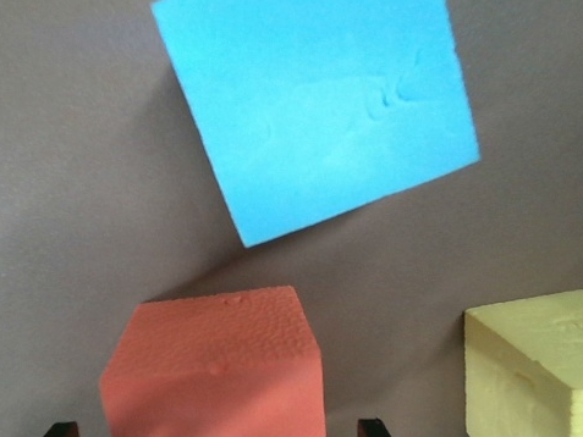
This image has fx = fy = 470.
Q: If this picture were rotated 180 degrees, would the light blue block @ (317, 66) end up to the right or left of the orange block @ (214, 398)?
A: Left.
Q: If a strip of tape covers one side edge of the picture far enough to hide the orange block @ (214, 398) but not the light blue block @ (317, 66), which edge is it on: left or right?
A: Left.
